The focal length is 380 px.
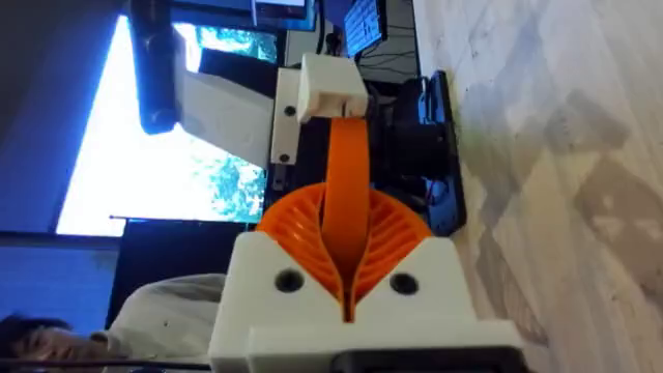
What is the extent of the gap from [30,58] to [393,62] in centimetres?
173.3

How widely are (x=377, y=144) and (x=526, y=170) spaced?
0.484 feet

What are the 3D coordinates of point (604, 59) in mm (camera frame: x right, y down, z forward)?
(156, -71, 221)

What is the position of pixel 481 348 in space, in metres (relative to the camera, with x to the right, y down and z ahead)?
(0.041, 0.047, 0.107)

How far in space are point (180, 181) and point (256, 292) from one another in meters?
3.047

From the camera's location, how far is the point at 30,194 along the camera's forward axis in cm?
155.9

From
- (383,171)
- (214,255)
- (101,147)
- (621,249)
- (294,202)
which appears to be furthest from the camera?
(101,147)

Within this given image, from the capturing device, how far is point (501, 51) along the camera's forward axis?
326mm

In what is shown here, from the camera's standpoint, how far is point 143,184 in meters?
2.632

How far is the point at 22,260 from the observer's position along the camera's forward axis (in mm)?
1370

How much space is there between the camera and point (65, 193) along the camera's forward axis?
1605mm

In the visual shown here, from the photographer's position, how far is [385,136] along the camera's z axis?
15.76 inches

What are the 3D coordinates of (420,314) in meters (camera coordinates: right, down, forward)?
(0.027, 0.043, 0.123)

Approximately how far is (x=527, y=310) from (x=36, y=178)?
6.316 ft

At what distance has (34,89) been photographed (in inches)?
69.47

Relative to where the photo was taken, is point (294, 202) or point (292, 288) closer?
point (292, 288)

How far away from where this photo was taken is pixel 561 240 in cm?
24.7

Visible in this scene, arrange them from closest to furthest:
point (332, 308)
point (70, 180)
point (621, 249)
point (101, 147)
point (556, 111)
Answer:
point (332, 308) < point (621, 249) < point (556, 111) < point (70, 180) < point (101, 147)

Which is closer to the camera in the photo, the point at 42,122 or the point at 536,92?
the point at 536,92

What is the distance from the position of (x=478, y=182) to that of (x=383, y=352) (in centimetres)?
28.1

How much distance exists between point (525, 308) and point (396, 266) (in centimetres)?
18.8

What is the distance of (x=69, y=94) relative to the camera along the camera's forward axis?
1.804m

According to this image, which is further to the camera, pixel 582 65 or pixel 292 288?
pixel 582 65
